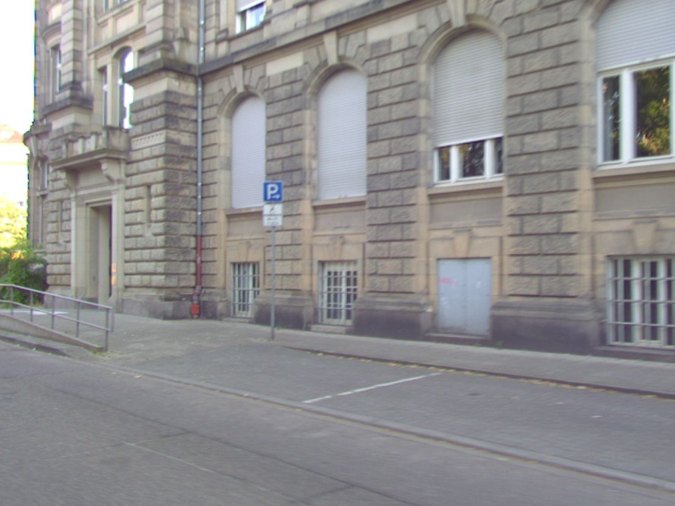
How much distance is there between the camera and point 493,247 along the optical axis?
11939 mm

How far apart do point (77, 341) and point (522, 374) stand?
9.79m

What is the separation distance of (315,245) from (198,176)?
4877 millimetres

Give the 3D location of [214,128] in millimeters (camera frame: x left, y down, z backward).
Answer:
(3289, -3252, -18303)

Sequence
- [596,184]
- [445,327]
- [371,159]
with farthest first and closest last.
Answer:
[371,159]
[445,327]
[596,184]

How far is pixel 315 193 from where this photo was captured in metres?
15.7

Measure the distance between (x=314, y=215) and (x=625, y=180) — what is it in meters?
7.46

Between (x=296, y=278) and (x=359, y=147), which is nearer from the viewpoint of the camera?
(x=359, y=147)

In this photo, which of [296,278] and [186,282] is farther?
[186,282]

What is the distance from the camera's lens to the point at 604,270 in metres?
10.4

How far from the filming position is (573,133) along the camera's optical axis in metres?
10.7

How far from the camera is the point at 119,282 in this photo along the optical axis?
19.6 m

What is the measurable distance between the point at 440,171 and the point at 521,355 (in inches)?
165

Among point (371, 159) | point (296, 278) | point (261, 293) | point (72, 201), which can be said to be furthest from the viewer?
point (72, 201)

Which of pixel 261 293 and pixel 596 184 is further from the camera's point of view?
pixel 261 293

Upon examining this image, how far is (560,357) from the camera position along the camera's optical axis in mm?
10599

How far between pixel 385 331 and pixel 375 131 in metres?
4.05

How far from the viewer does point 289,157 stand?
52.5 ft

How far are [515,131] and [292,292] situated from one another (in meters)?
6.65

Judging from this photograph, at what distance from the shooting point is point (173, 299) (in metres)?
18.2

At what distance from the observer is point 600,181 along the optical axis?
10.5 meters

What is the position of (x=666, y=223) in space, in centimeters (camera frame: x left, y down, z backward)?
(-501, -43, -974)

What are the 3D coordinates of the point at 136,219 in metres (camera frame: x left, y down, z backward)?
(5.58, -0.91, -19.12)
